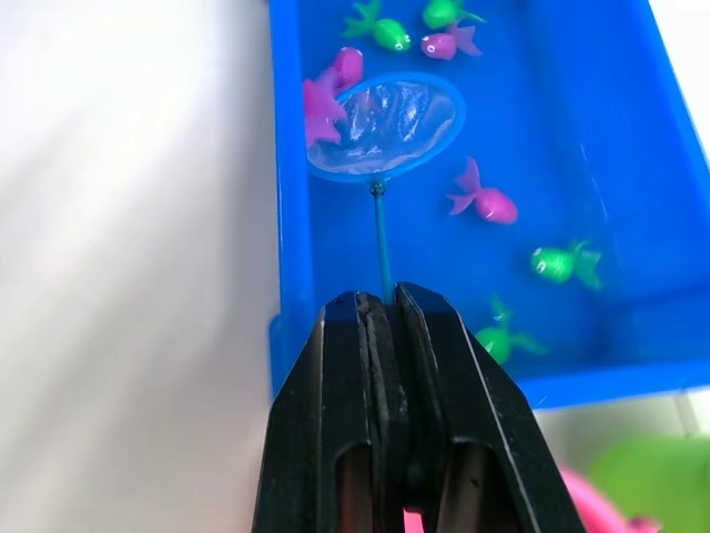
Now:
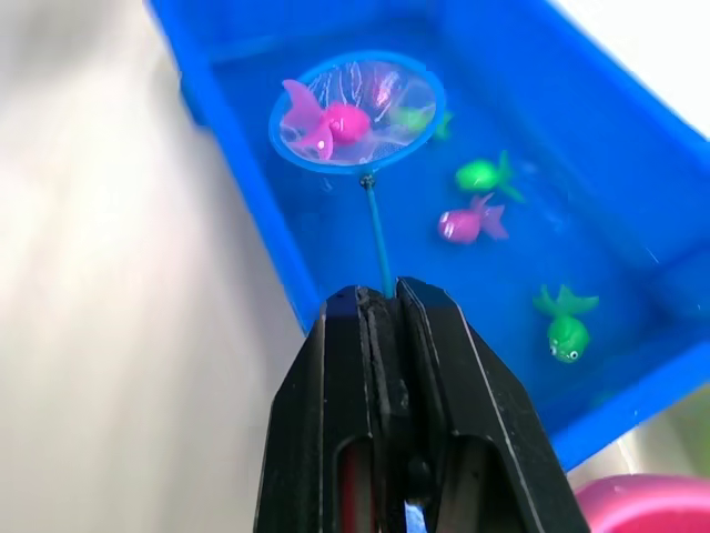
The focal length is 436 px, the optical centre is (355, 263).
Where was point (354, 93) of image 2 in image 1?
moved
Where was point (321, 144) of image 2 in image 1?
moved
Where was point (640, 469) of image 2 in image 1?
hidden
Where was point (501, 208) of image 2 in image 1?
moved
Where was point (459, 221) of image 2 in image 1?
moved
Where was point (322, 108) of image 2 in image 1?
moved
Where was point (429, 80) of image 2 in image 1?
moved
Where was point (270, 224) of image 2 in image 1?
moved
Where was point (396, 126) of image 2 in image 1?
moved
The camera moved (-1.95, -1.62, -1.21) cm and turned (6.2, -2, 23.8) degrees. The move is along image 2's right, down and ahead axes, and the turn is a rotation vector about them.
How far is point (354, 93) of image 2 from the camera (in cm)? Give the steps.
In image 1: it moved, so can't triangulate
Estimated depth ≈ 19.2 cm
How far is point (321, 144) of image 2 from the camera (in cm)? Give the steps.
In image 1: it moved, so can't triangulate
Estimated depth ≈ 18.2 cm
